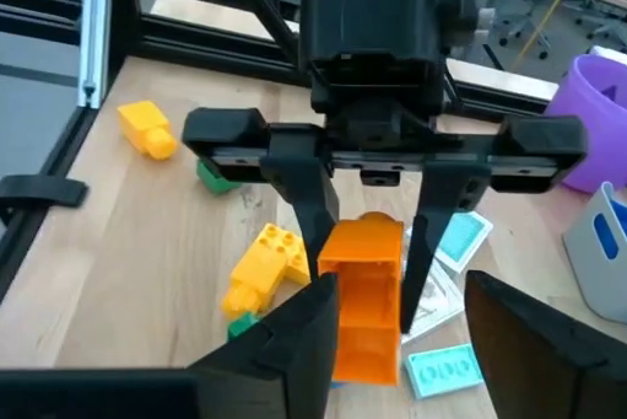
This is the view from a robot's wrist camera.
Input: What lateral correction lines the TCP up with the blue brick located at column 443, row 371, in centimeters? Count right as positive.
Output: 5
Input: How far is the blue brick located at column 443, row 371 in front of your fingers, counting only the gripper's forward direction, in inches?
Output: 6
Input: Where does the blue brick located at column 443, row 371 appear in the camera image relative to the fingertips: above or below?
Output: below
